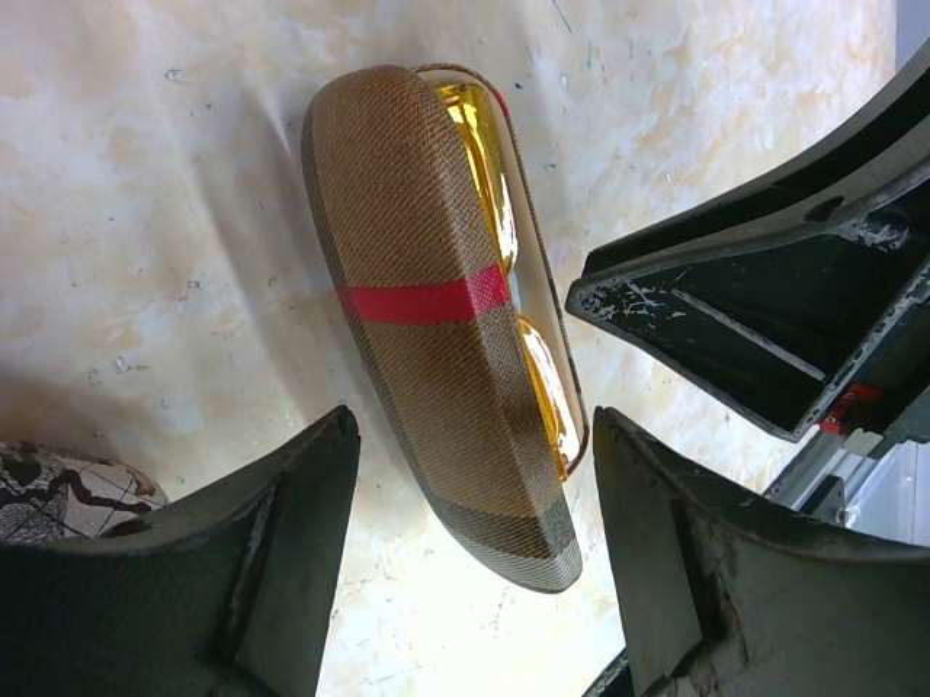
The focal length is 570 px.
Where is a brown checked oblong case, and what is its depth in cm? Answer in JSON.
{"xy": [398, 217], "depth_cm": 12.4}
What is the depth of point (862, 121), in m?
0.154
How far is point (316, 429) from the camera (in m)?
0.128
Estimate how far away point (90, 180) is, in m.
0.141
